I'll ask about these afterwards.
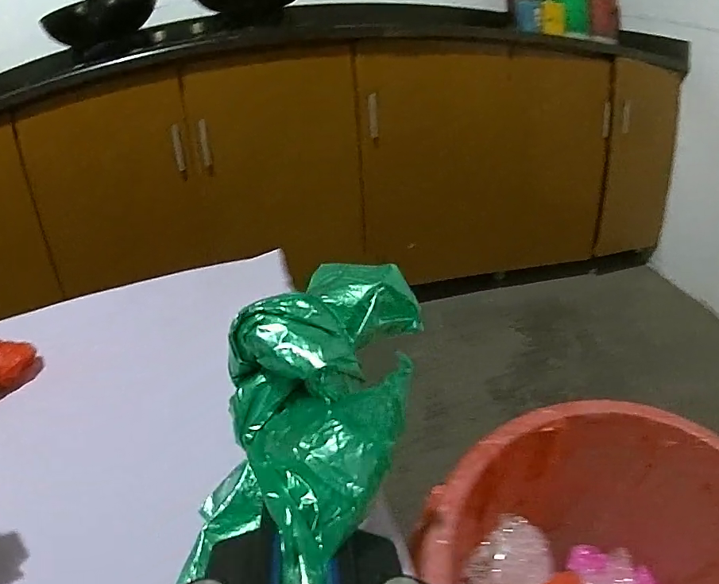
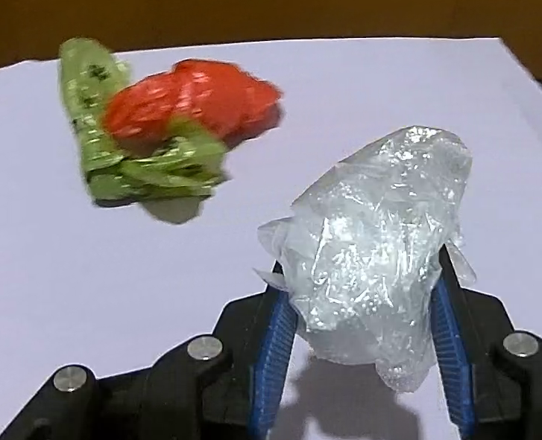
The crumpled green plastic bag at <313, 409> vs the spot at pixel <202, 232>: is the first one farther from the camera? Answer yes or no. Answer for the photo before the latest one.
No.
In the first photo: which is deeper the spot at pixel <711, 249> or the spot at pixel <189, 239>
The spot at pixel <711, 249>.
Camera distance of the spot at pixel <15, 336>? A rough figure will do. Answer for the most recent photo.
Roughly 227 millimeters.
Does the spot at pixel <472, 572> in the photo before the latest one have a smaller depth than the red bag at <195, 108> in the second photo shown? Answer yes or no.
Yes.
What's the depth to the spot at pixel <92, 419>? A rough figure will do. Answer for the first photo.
Roughly 318 millimeters.
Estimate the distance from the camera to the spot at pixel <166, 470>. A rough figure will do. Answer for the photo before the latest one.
Roughly 276 millimeters.
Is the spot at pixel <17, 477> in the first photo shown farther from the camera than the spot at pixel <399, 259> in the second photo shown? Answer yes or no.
Yes.
